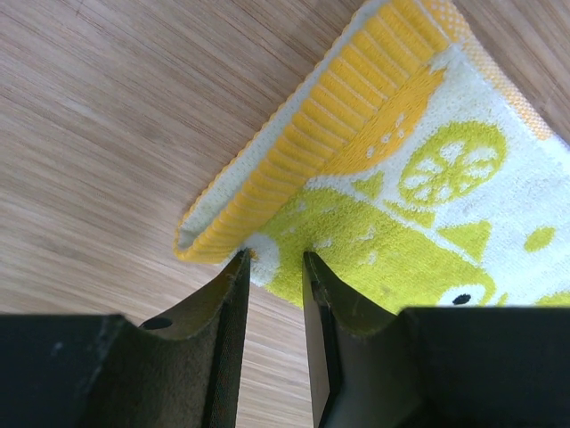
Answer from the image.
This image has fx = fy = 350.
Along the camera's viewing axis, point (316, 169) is 12.5 cm out.
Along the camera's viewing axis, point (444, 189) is 13.5 cm out.
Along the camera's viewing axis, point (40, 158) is 12.0 cm out.
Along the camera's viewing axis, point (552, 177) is 13.5 cm out.
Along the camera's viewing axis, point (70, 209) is 13.3 cm out.
